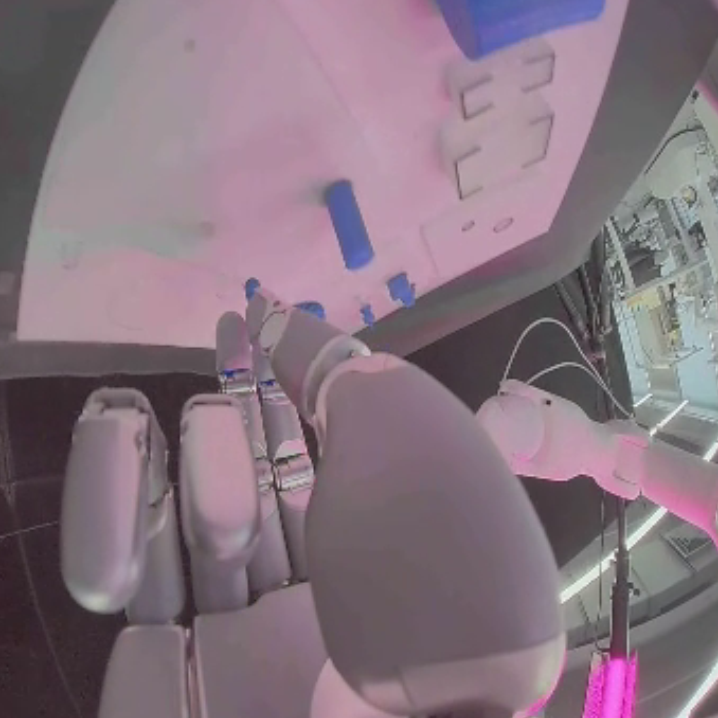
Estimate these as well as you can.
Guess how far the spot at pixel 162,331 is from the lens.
22.2 cm
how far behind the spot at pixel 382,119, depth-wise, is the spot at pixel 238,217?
2.1 cm
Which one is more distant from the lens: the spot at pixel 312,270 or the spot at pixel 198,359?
The spot at pixel 198,359
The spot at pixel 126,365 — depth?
24.0 cm
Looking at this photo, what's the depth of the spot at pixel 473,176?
16.7 cm
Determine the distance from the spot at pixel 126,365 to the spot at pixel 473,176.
33.8 cm
